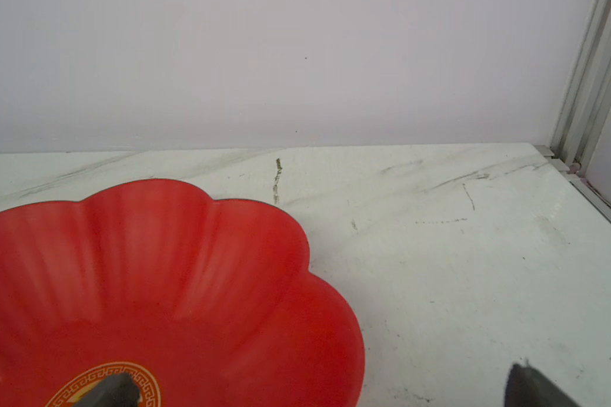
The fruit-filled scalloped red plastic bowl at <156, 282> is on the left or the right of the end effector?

Left

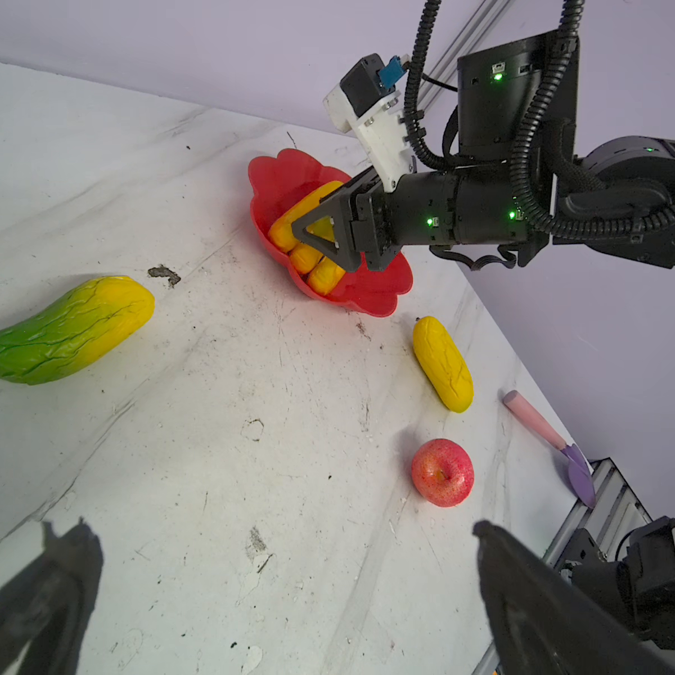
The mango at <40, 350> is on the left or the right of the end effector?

Left

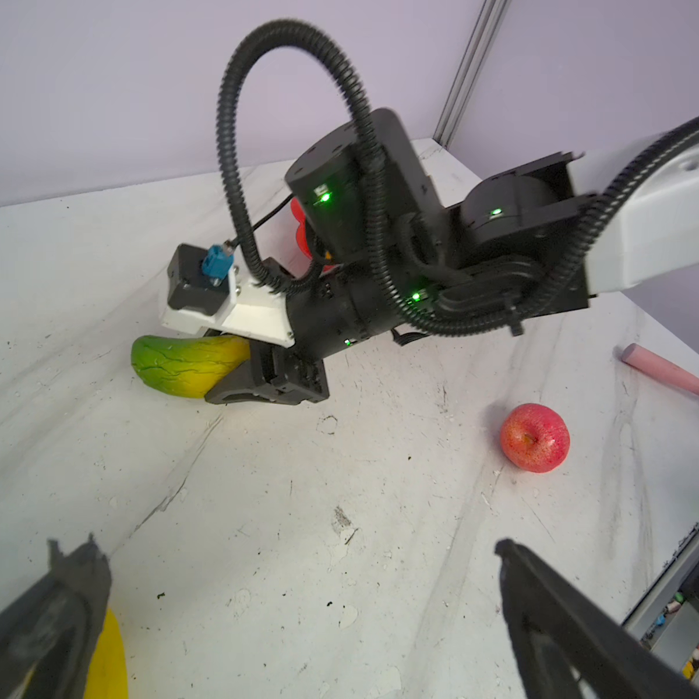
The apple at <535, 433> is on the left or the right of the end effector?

Right

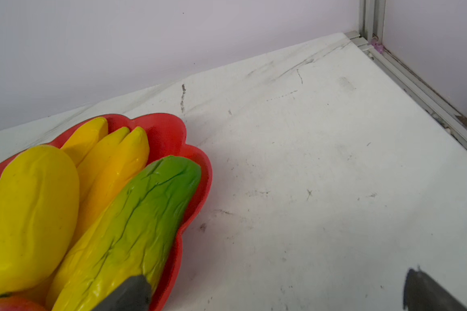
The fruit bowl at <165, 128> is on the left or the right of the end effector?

Left

